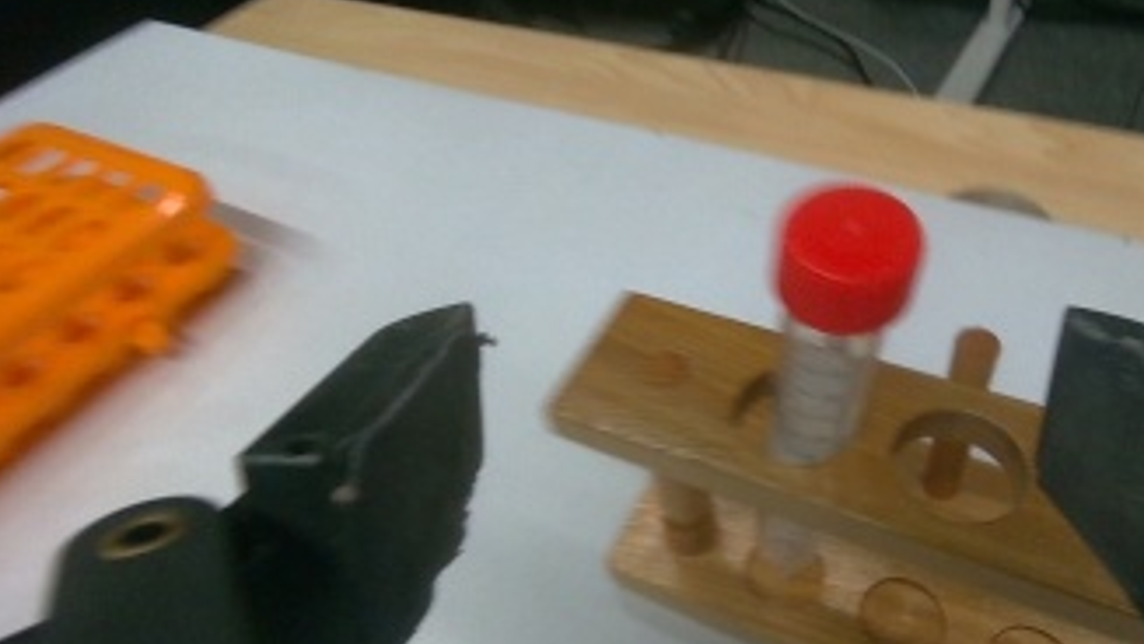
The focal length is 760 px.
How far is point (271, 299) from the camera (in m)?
0.307
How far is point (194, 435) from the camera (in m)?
0.262
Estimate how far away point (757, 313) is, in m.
0.273
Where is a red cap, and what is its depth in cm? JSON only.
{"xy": [851, 232], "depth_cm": 10.6}
